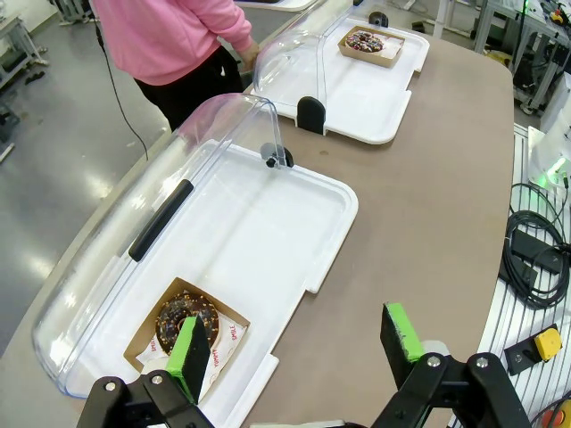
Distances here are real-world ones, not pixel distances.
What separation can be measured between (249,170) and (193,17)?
454mm

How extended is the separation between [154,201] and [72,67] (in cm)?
364.5

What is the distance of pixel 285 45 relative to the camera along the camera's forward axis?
19.29 inches

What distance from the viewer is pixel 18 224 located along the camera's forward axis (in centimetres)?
171.0

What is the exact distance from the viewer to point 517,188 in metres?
0.670

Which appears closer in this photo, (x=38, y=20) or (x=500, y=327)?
(x=500, y=327)

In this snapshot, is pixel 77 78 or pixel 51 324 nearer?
pixel 51 324

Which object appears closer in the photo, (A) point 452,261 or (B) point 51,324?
(B) point 51,324

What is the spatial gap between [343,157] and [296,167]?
0.097 metres

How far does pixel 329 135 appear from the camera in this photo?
0.593 meters

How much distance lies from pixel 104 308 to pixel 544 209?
916 millimetres

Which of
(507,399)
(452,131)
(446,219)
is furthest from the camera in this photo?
(452,131)

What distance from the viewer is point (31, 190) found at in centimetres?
185.5

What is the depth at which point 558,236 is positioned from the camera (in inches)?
22.99

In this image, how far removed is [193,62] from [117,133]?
1611mm

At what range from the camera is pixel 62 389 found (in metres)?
0.235

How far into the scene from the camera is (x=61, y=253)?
5.141 ft

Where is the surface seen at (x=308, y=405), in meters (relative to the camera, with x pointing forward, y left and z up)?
(0.369, -0.030, -0.242)

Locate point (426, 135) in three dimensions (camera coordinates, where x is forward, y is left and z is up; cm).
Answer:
(57.8, -27.7, 16.1)

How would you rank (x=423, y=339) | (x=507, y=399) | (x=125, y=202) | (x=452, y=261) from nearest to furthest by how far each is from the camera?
(x=507, y=399)
(x=125, y=202)
(x=423, y=339)
(x=452, y=261)

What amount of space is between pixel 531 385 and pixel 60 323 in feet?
2.548

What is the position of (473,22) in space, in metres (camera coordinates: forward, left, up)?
(2.404, -1.882, 1.954)

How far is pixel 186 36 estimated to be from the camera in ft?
2.228
